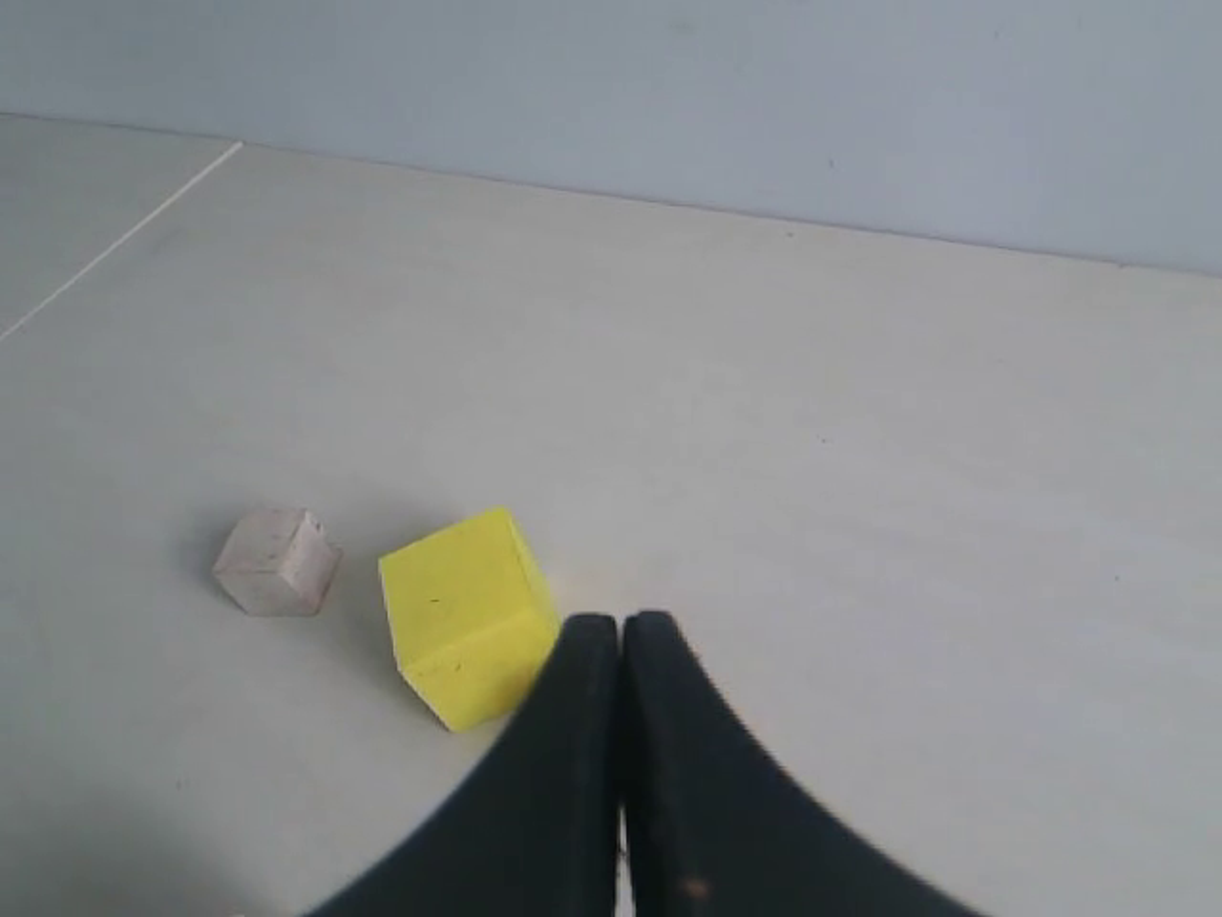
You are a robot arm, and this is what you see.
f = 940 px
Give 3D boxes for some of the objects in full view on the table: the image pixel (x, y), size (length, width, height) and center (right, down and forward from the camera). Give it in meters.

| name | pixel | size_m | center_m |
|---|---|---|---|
| small beige cube | [273, 560] | [0.043, 0.042, 0.040] | [-0.169, 0.056, 0.492] |

